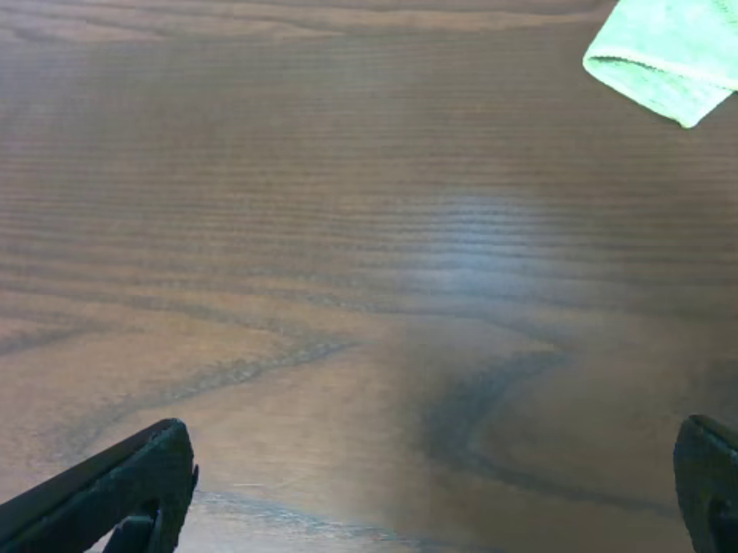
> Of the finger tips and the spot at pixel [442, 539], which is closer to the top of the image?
the finger tips
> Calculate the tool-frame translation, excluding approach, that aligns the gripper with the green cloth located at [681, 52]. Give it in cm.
12.3 right, 6.9 up
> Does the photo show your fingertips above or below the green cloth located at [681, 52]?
below
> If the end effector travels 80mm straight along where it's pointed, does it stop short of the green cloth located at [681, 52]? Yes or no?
yes
